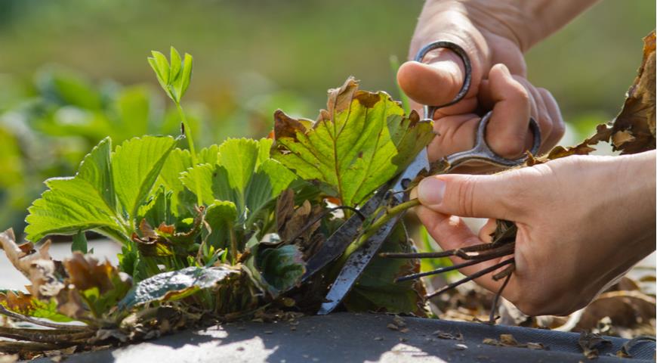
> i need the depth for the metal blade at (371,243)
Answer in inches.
29.9
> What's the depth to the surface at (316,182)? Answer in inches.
30.2
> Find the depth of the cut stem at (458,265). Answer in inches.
28.9
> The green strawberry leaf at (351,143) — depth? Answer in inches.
29.6
